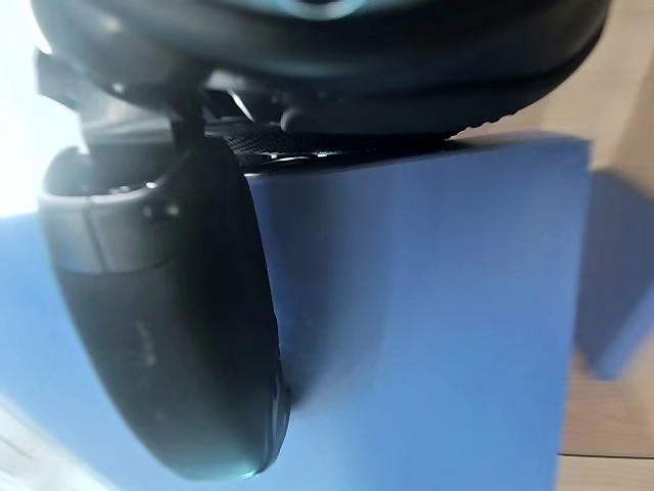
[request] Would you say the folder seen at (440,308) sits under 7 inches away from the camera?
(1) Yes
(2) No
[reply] 1
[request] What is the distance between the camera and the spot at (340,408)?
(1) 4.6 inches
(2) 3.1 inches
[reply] 1
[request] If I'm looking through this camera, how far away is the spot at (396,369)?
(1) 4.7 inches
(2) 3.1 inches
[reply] 1
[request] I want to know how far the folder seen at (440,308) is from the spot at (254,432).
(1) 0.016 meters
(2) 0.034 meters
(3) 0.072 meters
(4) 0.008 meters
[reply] 3
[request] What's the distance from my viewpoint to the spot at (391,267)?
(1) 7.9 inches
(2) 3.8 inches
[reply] 2
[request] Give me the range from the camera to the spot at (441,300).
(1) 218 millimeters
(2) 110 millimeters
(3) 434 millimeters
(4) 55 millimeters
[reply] 2
